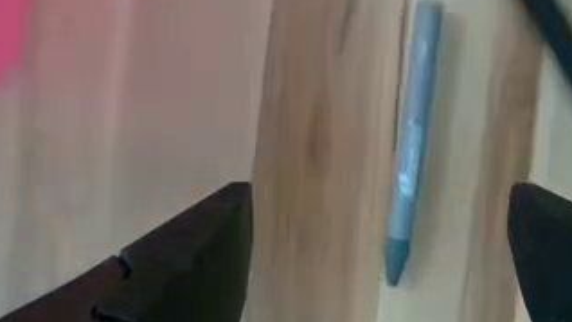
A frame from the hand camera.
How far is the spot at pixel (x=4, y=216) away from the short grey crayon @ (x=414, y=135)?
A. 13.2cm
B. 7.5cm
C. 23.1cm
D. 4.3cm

A.

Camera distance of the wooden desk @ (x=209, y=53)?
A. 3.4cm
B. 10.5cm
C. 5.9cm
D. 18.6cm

D.

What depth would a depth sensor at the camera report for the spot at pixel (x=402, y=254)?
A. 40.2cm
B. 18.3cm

B.

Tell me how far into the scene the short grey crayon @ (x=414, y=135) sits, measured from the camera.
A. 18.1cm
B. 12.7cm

A.

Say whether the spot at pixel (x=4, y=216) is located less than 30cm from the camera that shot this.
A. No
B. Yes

B.

